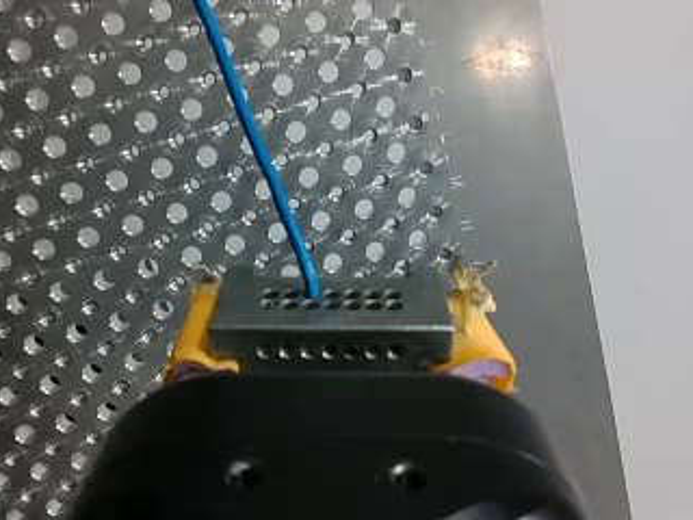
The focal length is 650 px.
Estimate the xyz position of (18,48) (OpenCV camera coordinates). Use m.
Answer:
(-0.135, -0.087, 0.265)

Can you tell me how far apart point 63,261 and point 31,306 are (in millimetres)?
26

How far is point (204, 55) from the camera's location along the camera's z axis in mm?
271

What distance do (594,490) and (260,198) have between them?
0.221 m

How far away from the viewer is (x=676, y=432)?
1.093 feet

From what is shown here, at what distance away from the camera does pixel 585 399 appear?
31.8 cm

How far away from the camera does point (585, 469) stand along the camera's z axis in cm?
32.7

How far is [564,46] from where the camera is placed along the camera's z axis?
0.945 ft

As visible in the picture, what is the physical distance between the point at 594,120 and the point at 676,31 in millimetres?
51

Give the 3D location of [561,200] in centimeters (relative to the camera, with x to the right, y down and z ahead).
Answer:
(9.7, -2.7, 29.6)

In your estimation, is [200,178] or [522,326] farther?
[522,326]

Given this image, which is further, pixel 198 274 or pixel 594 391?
pixel 594 391

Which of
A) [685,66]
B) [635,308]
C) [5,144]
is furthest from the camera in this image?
[635,308]

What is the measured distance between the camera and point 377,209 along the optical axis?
0.291 meters

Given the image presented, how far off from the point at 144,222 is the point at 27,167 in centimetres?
5.3

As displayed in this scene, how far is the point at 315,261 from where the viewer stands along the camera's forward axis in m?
0.294

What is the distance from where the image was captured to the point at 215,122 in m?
0.277
